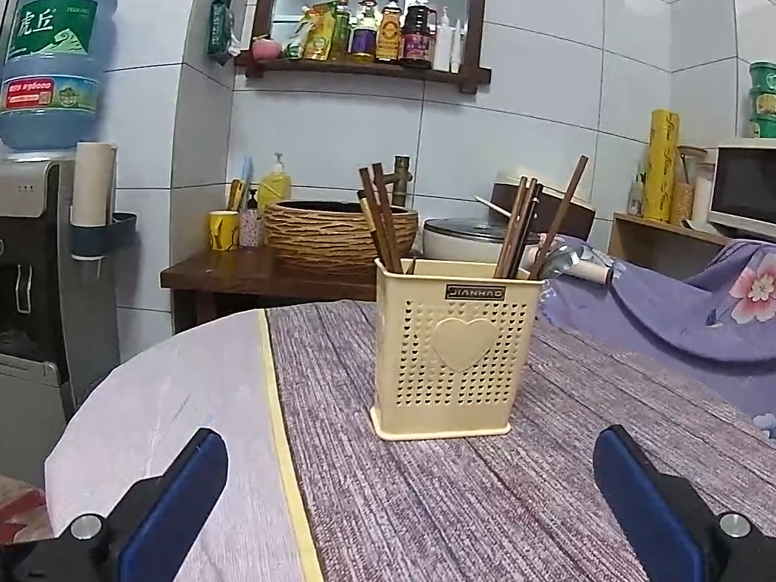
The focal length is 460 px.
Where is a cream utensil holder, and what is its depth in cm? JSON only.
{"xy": [452, 329], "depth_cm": 38.0}
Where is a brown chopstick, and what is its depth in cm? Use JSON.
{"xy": [558, 218], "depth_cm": 38.6}
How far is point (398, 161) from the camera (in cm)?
126.1
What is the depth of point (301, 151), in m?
1.313
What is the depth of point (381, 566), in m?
0.252
